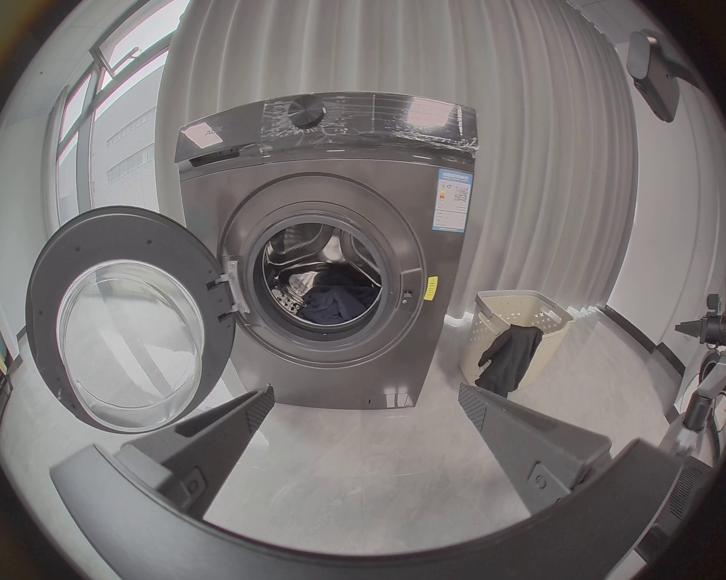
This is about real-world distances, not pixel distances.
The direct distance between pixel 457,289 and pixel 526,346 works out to 61.3 centimetres.
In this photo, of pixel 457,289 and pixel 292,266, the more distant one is pixel 457,289.
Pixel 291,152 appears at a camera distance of 27.8 centimetres.
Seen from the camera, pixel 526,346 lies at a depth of 46.0 centimetres.
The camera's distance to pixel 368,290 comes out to 64.6 centimetres.
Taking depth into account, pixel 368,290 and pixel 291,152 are 45.7 centimetres apart.
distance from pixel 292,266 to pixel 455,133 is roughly 63.0 centimetres
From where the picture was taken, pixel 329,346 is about 47.7 centimetres away.
